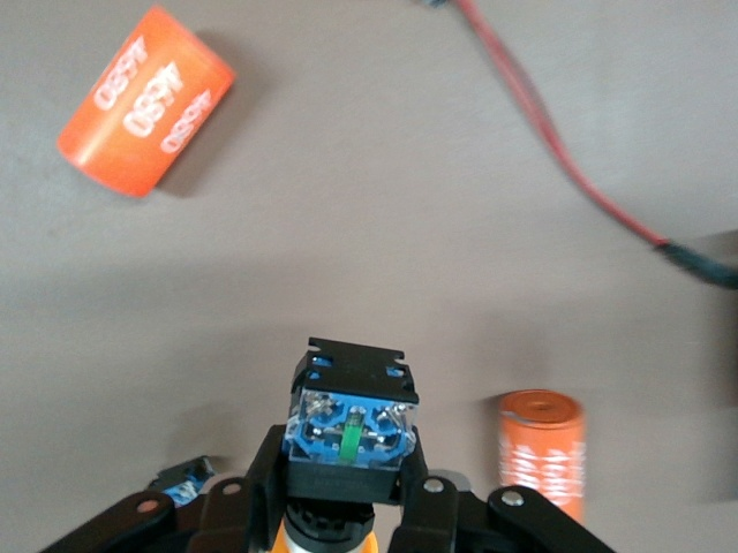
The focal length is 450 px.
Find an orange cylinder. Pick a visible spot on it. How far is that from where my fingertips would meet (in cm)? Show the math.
Where the fingertips would meet: pixel (344, 450), depth ≈ 16.4 cm
Orange cylinder: pixel (542, 421), depth ≈ 25.0 cm
Forward = object depth - fingertip depth = 25.0 - 16.4 = 8.6 cm
Right of the fingertips ≈ 10.6 cm
Down from the fingertips ≈ 1.6 cm
Distance = √(forward² + right² + down²) = √(8.6² + 10.6² + 1.6²) = 13.7 cm
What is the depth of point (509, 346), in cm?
27.9
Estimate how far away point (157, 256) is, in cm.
26.0
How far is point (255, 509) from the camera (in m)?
0.111
